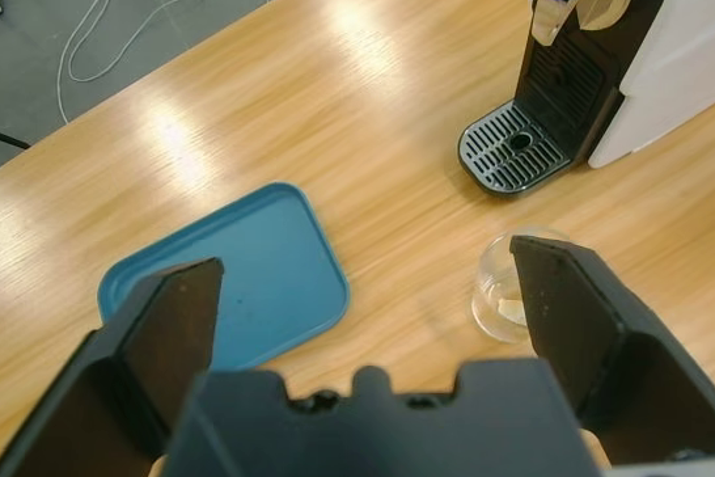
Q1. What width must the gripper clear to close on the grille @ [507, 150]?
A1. Approximately 3.1 inches

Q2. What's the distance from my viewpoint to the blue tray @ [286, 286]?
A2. Approximately 14.9 inches

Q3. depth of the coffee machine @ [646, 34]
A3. Approximately 8.6 inches

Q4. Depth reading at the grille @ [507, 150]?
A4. Approximately 14.0 inches

